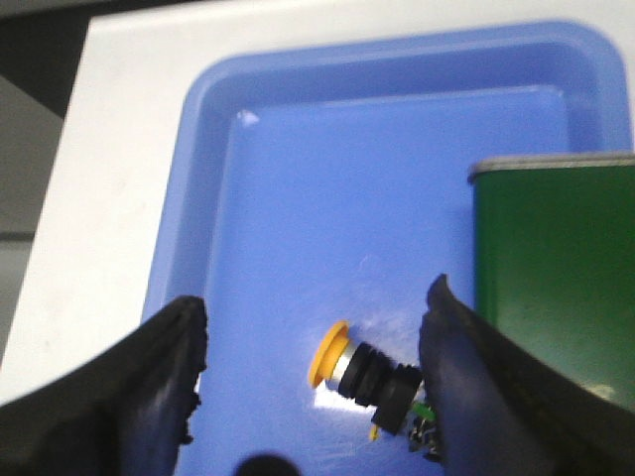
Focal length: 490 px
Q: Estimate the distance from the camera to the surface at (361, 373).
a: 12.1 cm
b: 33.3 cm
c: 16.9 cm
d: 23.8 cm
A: d: 23.8 cm
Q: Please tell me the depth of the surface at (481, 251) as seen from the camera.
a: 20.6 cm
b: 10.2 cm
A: a: 20.6 cm
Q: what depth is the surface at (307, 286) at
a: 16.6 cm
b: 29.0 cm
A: b: 29.0 cm
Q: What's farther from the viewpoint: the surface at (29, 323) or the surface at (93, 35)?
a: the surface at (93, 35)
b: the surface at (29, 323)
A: a: the surface at (93, 35)
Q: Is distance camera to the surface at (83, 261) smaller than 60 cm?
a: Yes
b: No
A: a: Yes
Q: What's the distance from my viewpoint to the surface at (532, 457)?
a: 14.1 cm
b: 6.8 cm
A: b: 6.8 cm
